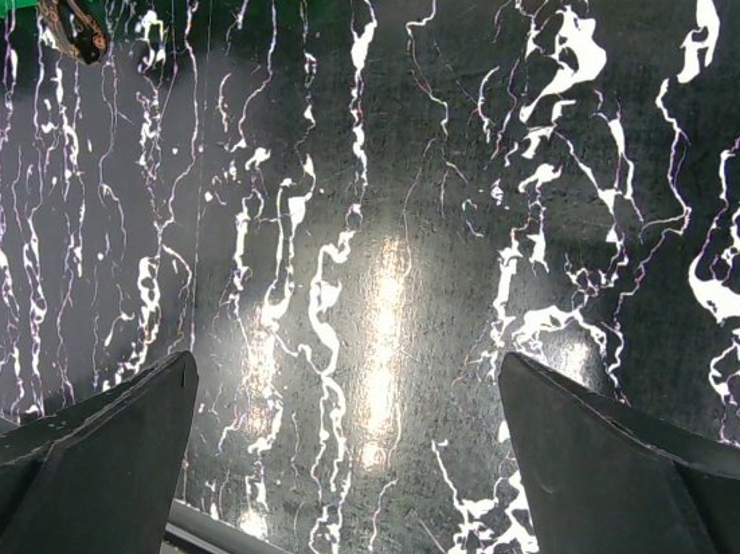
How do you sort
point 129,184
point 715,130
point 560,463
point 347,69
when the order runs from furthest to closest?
1. point 129,184
2. point 347,69
3. point 715,130
4. point 560,463

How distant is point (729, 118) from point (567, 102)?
72mm

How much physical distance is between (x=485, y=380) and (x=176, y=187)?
0.271m

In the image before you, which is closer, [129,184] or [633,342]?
[633,342]

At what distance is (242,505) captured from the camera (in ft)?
1.311

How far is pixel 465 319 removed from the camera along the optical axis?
31.0 centimetres

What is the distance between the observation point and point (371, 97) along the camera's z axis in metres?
0.327

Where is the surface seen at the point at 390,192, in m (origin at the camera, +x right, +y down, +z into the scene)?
(0.012, -0.052, 0.326)

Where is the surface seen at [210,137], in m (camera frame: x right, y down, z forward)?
(-0.118, -0.103, 0.386)

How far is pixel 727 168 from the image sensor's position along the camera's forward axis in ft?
0.818

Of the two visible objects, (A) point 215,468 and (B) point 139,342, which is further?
(B) point 139,342

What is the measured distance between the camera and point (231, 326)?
1.281 ft

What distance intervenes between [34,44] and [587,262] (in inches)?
19.82

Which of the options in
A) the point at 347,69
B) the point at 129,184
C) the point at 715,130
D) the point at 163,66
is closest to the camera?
the point at 715,130

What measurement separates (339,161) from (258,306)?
119mm

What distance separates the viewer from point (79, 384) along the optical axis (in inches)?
18.89

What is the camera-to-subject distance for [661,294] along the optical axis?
10.42 inches

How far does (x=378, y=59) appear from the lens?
324 mm

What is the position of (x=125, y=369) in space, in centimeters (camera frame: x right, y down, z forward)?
(-21.4, 8.1, 44.8)

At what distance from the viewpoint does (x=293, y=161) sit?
0.356 m

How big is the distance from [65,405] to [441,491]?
0.379m

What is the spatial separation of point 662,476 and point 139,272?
0.429m

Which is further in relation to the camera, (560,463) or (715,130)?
(715,130)
